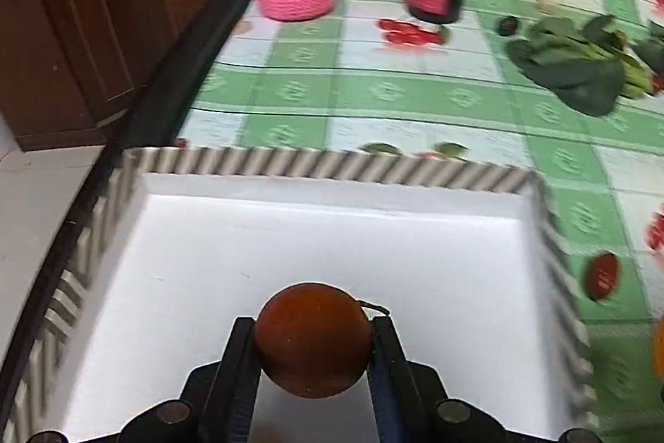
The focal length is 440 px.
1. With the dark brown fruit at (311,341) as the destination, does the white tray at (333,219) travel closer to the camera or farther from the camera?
Closer
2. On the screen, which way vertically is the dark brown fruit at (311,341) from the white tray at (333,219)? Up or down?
Down
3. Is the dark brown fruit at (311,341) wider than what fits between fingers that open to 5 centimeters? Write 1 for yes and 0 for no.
0
